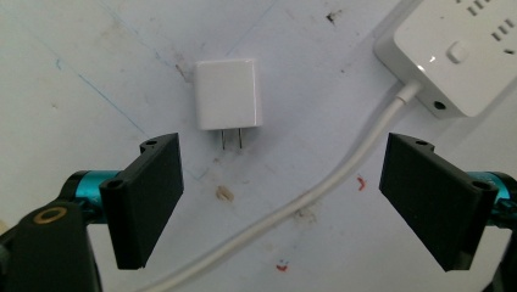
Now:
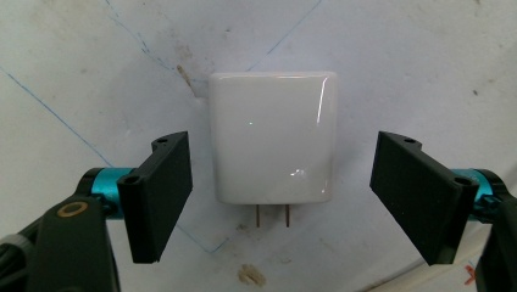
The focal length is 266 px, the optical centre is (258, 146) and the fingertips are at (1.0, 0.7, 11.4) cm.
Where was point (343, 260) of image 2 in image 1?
[281, 179]
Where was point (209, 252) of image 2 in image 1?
[196, 179]
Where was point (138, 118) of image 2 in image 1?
[153, 96]
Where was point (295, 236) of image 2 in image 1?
[250, 163]
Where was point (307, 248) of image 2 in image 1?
[258, 172]
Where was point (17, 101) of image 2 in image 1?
[82, 90]
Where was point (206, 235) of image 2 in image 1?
[194, 167]
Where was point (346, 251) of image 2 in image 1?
[282, 172]
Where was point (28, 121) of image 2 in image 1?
[88, 101]
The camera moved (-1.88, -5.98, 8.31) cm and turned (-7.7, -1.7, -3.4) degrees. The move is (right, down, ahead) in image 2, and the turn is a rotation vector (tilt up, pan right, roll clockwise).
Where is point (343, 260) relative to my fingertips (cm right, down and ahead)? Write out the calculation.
Same point in image 1: (281, 179)
Lens distortion: small
Without the rotation = (281, 179) rotated by (7.7, 1.7, 3.4) degrees = (288, 145)
Parallax in y = 145 - 260 = -115 px
Pixels from centre = 145 - 146 = -1 px
Depth = (focal length * move down - pixels from centre * move ahead) / parallax = (266 * (-5.98) - (-1) * 8.31) / (-115) = (-1590.68 - (-8.31)) / (-115) = -1582.37 / (-115) = 13.8 cm
Right of the camera = (x - centre x) * depth / focal length = (343 - 258) * 13.8 / 266 = 4.4 cm
Down from the camera = (y - centre y) * depth / focal length = (260 - 146) * 13.8 / 266 = 5.9 cm
Offset = (right, down, depth) - fingertips = (4.4, 5.9, 13.8) - (1.0, 0.7, 11.4) = (3.4, 5.2, 2.4) cm
Between the fingers? no
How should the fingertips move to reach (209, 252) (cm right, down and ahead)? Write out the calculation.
Same point in image 1: (196, 179)
Lens distortion: small
Without the rotation = (196, 179) rotated by (7.7, 1.7, 3.4) degrees = (204, 140)
Parallax in y = 140 - 252 = -112 px
Pixels from centre = 140 - 146 = -6 px
Depth = (focal length * move down - pixels from centre * move ahead) / parallax = (266 * (-5.98) - (-6) * 8.31) / (-112) = (-1590.68 - (-49.86)) / (-112) = -1540.82 / (-112) = 13.8 cm
Right of the camera = (x - centre x) * depth / focal length = (209 - 258) * 13.8 / 266 = -2.5 cm
Down from the camera = (y - centre y) * depth / focal length = (252 - 146) * 13.8 / 266 = 5.5 cm
Offset = (right, down, depth) - fingertips = (-2.5, 5.5, 13.8) - (1.0, 0.7, 11.4) = (-3.5, 4.8, 2.4) cm
Between the fingers? no
